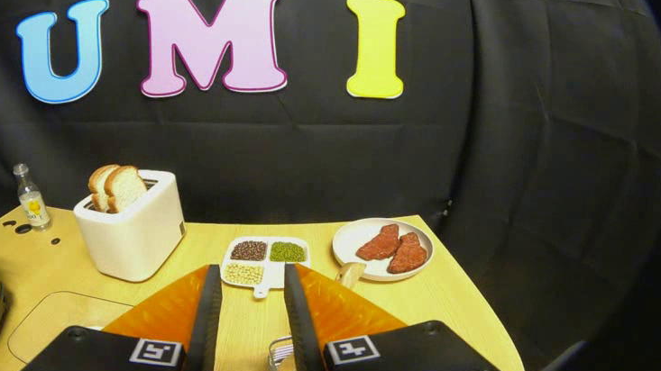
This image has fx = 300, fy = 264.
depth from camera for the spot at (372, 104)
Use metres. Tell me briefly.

Close to 0.70 m.

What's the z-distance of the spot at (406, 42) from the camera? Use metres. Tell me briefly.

About 0.66 m.

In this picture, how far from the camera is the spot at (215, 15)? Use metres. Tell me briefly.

About 0.50 m.

